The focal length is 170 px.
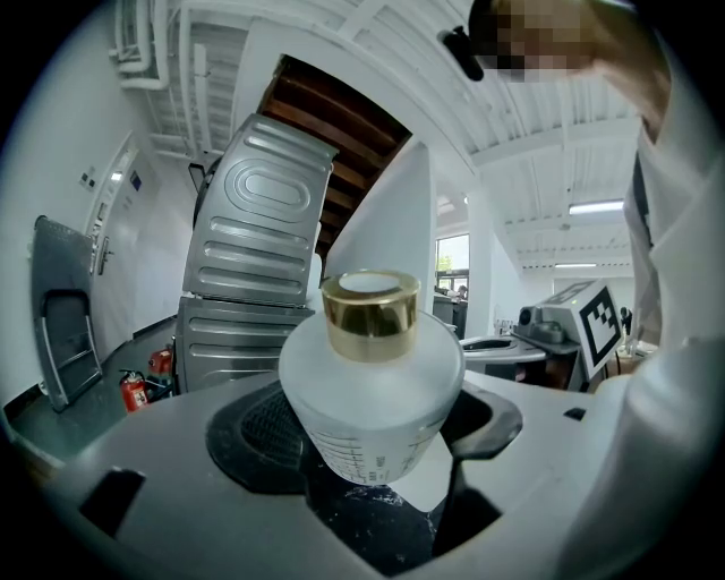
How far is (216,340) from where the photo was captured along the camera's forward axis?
47.7cm

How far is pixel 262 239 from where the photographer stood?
57.4 centimetres

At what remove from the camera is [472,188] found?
1620mm

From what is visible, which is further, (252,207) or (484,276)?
(484,276)

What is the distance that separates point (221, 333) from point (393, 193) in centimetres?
168.8

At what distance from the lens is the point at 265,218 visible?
574mm

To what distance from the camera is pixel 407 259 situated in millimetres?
1310

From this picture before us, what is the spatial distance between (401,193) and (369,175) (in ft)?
1.457

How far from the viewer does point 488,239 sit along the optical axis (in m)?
1.529

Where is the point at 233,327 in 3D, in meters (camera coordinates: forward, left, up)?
(0.517, 0.474, -0.143)

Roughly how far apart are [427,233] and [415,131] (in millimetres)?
907

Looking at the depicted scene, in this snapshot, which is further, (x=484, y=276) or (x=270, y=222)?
(x=484, y=276)

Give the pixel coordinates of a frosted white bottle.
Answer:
[370,397]

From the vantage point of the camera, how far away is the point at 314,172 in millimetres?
683

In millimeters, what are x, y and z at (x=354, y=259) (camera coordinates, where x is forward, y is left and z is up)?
(1861, 131, 312)

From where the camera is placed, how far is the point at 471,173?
4.640 ft

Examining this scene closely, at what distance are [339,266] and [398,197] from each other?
105.5 cm

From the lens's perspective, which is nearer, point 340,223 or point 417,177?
point 417,177
